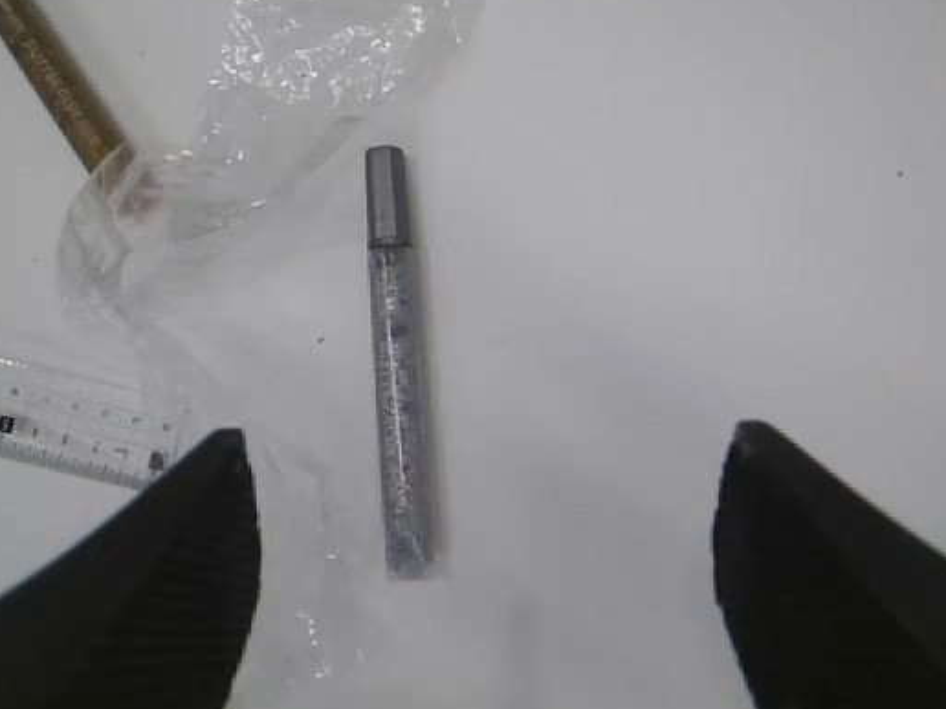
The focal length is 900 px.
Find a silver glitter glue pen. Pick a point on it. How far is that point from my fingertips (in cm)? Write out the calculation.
Where the fingertips would meet: pixel (481, 450), depth ≈ 12.1 cm
Silver glitter glue pen: pixel (398, 361), depth ≈ 26.7 cm
Forward = object depth - fingertip depth = 26.7 - 12.1 = 14.6 cm
Right of the fingertips ≈ -2.6 cm
Down from the fingertips ≈ 0.4 cm
Total distance = sqrt(forward^2 + right^2 + down^2) = sqrt(14.6^2 + (-2.6)^2 + 0.4^2) = 14.8 cm
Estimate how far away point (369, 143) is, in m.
0.291
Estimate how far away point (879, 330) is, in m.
0.261
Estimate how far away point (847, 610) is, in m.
0.082
